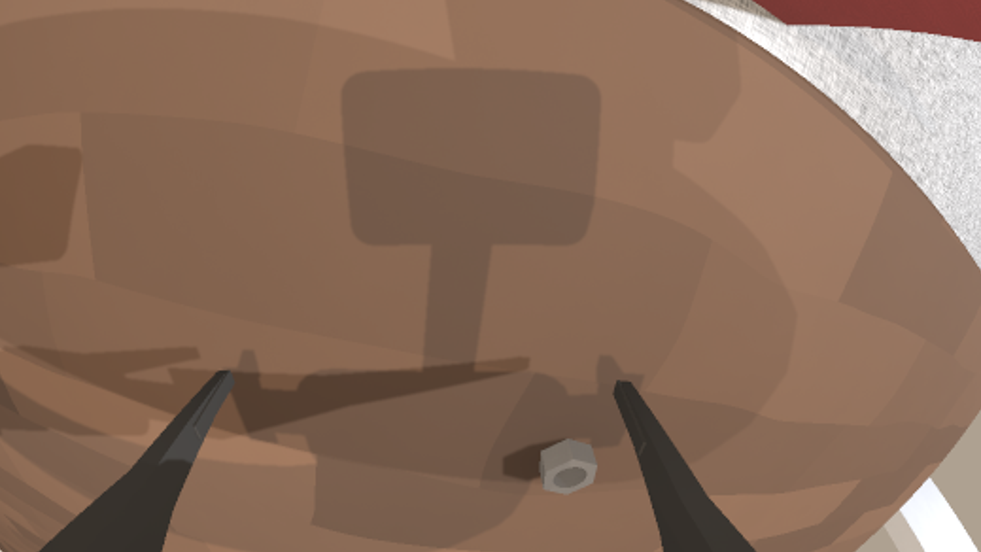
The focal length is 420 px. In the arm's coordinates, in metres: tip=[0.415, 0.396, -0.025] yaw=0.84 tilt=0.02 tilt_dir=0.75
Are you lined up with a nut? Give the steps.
Nut: at (566, 458)
Where the gripper would land: (420, 349)
Error right in the image ≈ 0.049 m
Error up in the image ≈ -0.042 m
Image right, in the arm's axes = (cos(yaw), sin(yaw)) = (cos(0.84), sin(0.84)) = (0.667, 0.745)
Image up, in the arm's axes = (-sin(yaw), cos(yaw)) = (-0.745, 0.667)
Move = error right × image right + error up × image up = 0.049 × (0.667, 0.745) + (-0.042) × (-0.745, 0.667) = (0.064, 0.008) m
Target = tip + move = (0.415, 0.396) + (0.064, 0.008) = (0.479, 0.404) m
Distance to move = √(0.064² + 0.008²) = 0.064 m
Lined up (within 0.02 m)? 0.064 ≥ 0.02, so no
